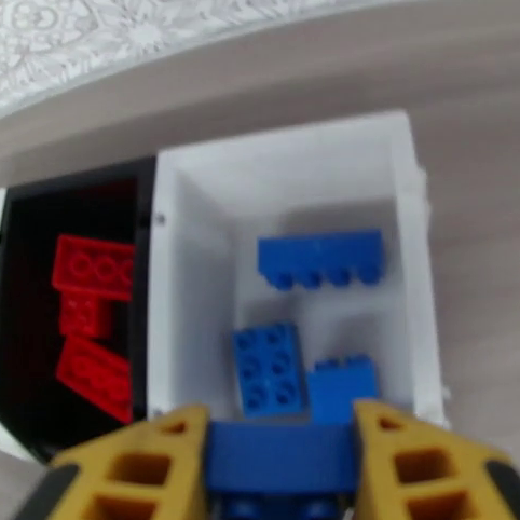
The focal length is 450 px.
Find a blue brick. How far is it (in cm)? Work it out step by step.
Location: (308, 261)
Endpoints: (258, 265), (383, 256)
Size in pixels = √((383 - 258)² + (265 - 256)²) = 125 px
Real size ≈ 6.3 cm
Distance = focal length · real size / size in pixels = 450 · 6.3 / 125 = 22.7 cm
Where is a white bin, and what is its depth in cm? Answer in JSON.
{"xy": [349, 174], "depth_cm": 22.4}
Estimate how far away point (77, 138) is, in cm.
35.3
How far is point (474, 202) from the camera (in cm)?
24.2
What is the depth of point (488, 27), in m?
0.28
